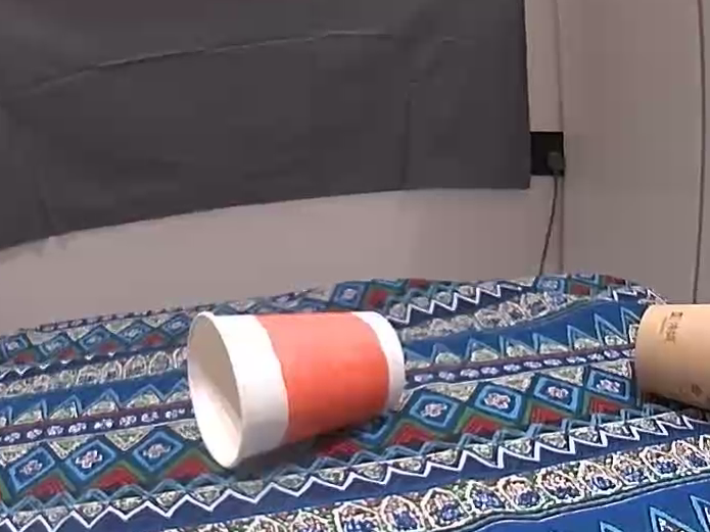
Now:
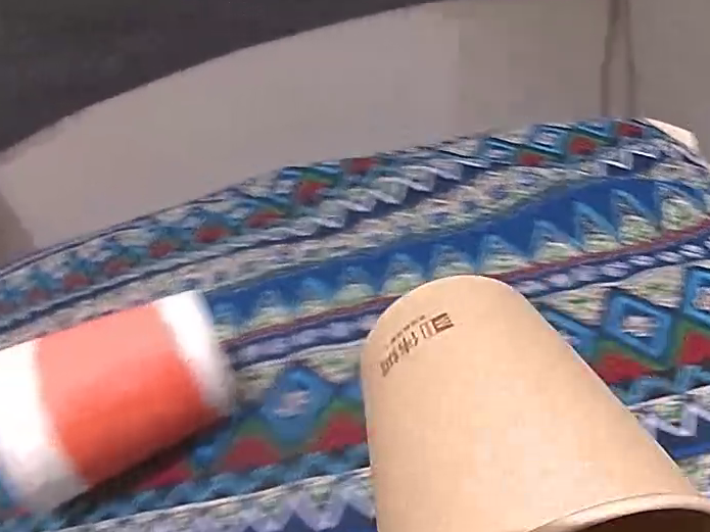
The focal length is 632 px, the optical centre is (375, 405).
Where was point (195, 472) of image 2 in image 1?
[366, 446]
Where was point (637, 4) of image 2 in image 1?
[572, 210]
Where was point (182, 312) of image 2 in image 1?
[375, 320]
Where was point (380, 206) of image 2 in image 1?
[440, 311]
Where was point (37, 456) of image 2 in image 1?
[264, 395]
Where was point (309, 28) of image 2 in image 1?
[292, 198]
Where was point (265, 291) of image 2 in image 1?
hidden
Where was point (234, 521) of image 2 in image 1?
[422, 469]
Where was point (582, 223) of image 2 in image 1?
[600, 328]
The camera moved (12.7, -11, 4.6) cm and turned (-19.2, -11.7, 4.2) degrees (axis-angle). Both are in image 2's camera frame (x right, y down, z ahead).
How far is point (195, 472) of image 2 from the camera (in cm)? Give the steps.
Match in image 1: (366, 446)
Lens distortion: small
Without the rotation = (366, 446) rotated by (19.2, 11.7, -4.2) degrees = (495, 224)
Shift in x = 495 − 195 = 300 px
Pixels from centre = 495 − 375 = 120 px
Depth = (focal length × move right − pixels from centre × move ahead) / shift = (632 × 12.7 − 120 × 4.6) / 300 = (8026.4 − 552) / 300 = 7474.4 / 300 = 24.9 cm
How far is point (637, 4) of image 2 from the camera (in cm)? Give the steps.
Match in image 1: (572, 210)
Lens distortion: too large to triangulate
Depth by eye ≈ 78.5 cm
